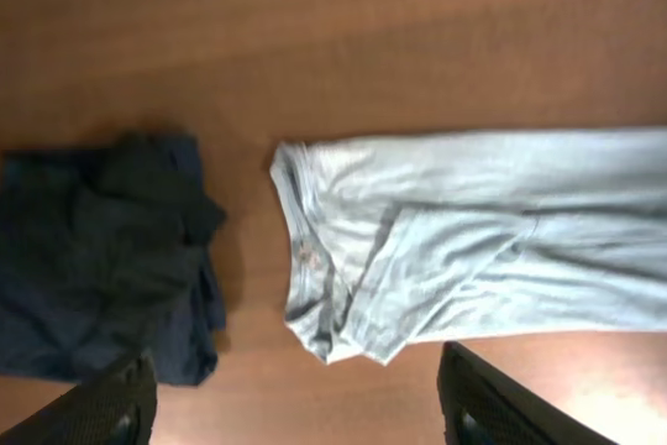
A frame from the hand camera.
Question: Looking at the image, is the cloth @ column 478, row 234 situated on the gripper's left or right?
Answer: Right, no doubt.

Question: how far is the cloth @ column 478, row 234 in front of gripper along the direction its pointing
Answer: Roughly 0.285 m ahead of the tips.

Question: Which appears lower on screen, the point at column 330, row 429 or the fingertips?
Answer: The point at column 330, row 429 is lower in the frame.

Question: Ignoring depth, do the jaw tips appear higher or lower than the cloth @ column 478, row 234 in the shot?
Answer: The jaw tips are lower in the shot.

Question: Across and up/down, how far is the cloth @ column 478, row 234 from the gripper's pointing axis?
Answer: Shift 0.178 m to the right and 0.114 m down.

